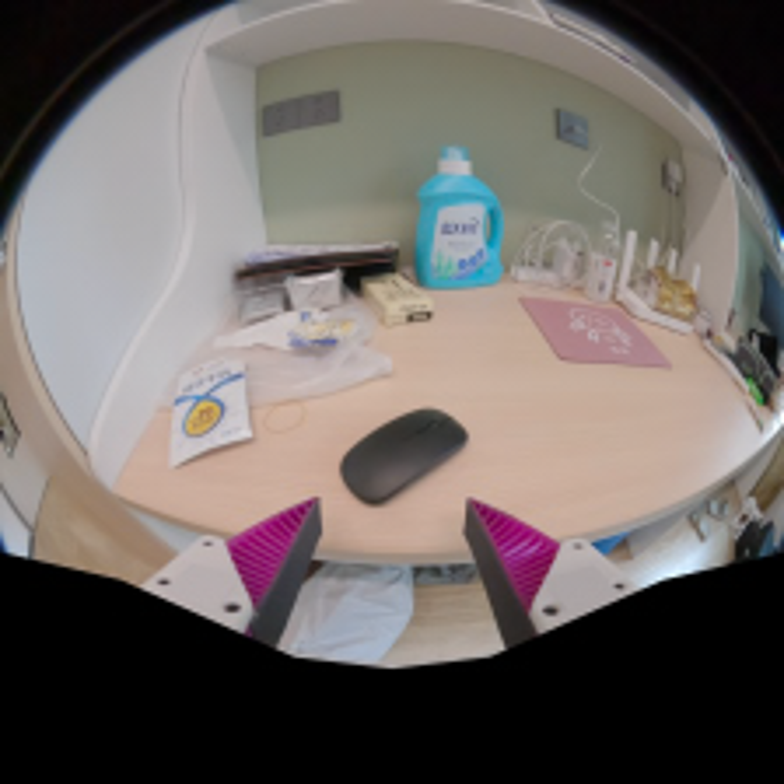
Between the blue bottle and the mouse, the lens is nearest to the mouse.
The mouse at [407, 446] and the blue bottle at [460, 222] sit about 41.5 cm from each other.
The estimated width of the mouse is 5.0 cm.
